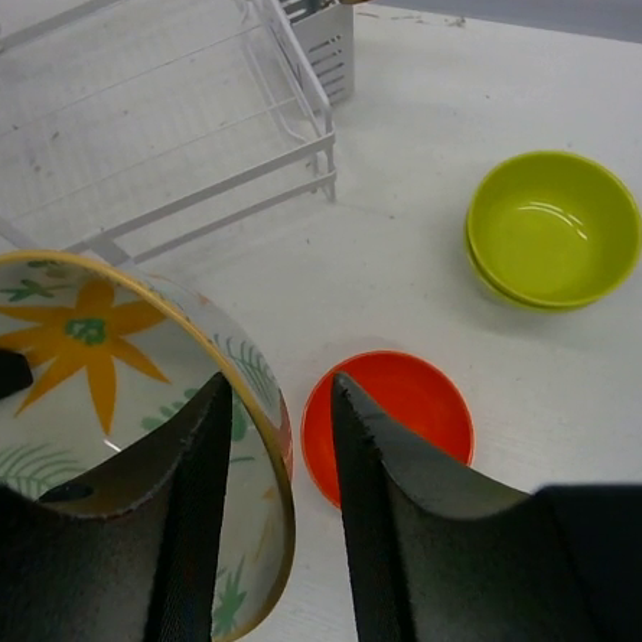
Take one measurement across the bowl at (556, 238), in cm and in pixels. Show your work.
Actual size ≈ 11.2 cm
Edge pixels: (468, 230), (641, 230)
Apparent size = 641 − 468 = 173 px
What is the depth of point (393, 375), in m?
0.401
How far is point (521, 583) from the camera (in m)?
0.038
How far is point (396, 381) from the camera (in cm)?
40.3
